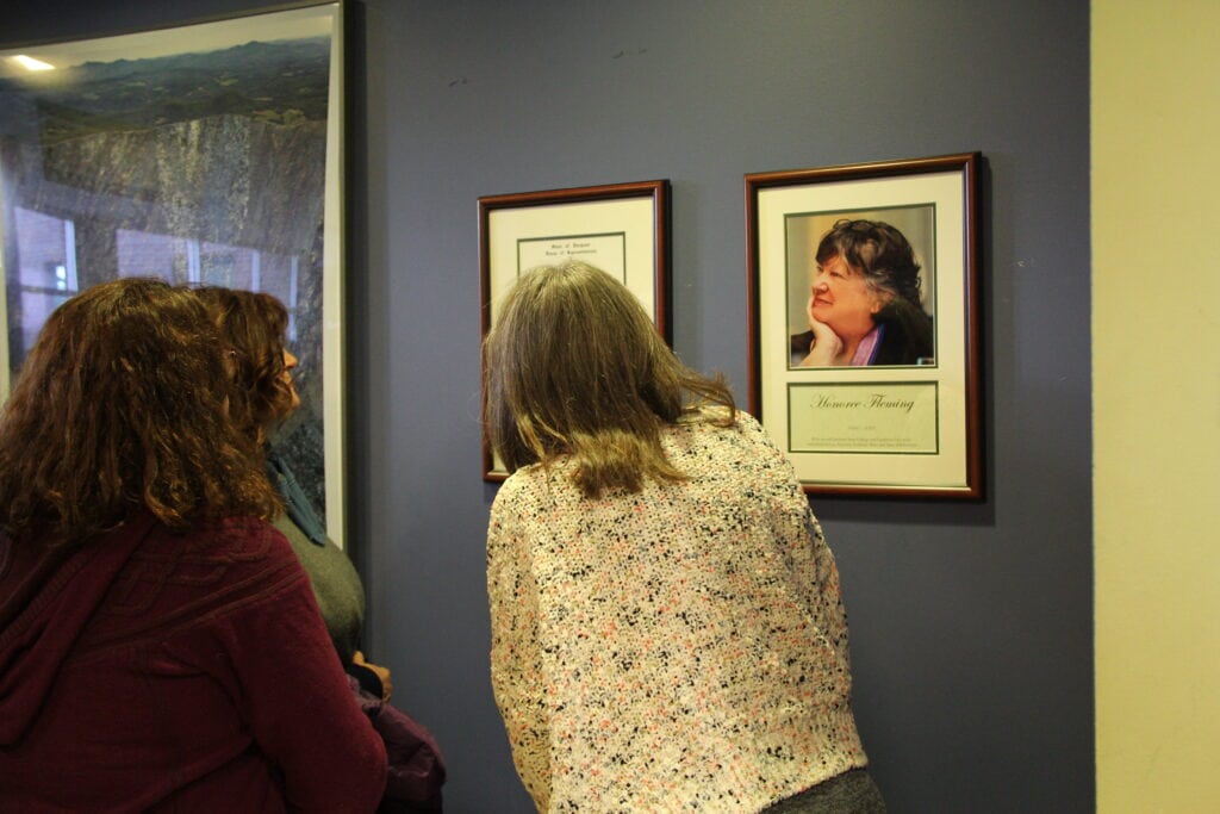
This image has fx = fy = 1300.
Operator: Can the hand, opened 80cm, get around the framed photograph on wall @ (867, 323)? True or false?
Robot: True.
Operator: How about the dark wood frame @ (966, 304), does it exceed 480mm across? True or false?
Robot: False.
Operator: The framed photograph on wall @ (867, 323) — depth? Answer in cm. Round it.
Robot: 175cm.
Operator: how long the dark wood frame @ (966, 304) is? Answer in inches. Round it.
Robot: 18in.
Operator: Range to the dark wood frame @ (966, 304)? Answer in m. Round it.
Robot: 1.71m.
